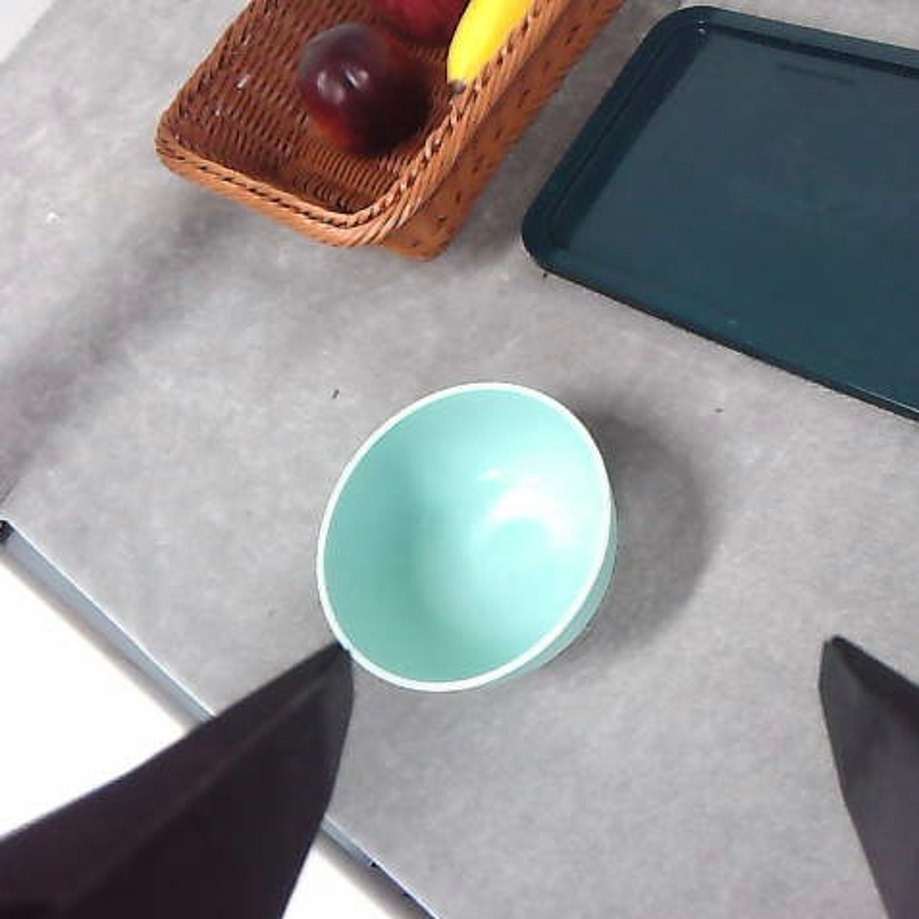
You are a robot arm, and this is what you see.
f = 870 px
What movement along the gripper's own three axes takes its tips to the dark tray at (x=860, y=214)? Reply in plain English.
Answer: 118 mm to the right, 35 mm up and 283 mm forward to get there.
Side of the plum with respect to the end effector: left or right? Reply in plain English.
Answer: I'm going with left.
